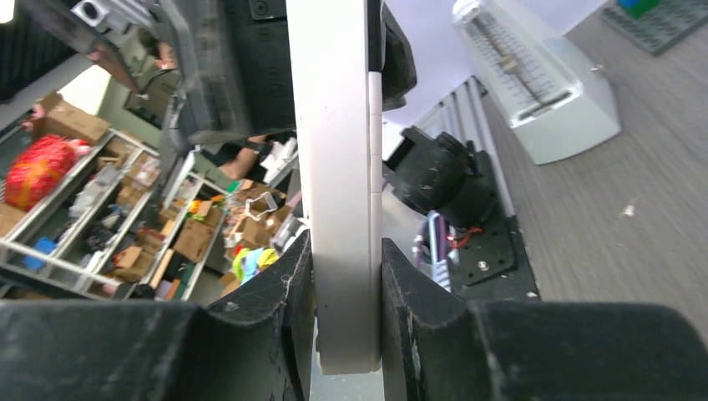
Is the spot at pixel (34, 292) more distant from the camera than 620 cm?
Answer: No
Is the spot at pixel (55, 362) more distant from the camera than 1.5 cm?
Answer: Yes
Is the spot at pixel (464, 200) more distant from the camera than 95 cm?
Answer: No
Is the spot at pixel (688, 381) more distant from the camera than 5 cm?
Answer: No
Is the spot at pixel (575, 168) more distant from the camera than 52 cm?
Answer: No
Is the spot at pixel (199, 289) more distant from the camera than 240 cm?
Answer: Yes
